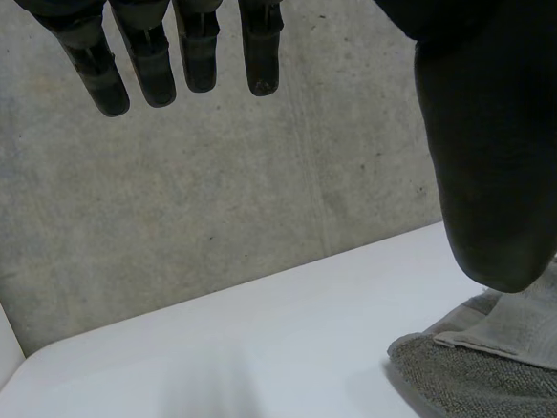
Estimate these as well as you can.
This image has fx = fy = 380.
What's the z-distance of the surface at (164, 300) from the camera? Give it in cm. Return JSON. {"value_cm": 67.5}
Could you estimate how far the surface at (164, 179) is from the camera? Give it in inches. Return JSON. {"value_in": 25.1}
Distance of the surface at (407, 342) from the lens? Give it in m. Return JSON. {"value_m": 0.379}
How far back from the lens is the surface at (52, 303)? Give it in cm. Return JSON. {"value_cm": 63.2}
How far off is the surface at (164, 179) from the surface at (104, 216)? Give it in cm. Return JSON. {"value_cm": 11.8}
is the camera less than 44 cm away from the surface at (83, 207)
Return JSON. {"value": false}
